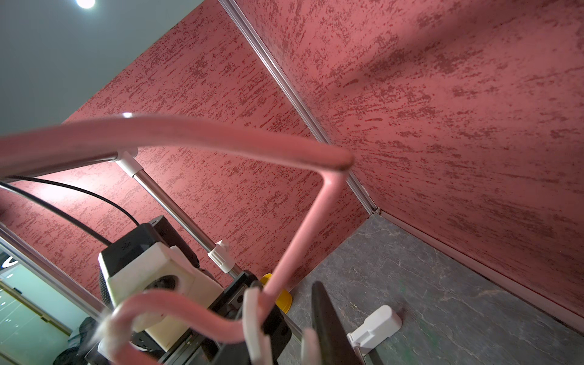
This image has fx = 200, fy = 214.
Aligning the TCP with the white clip located at (x=256, y=340) requires a shift to the left.
The white clip located at (x=256, y=340) is at a depth of 3 inches.
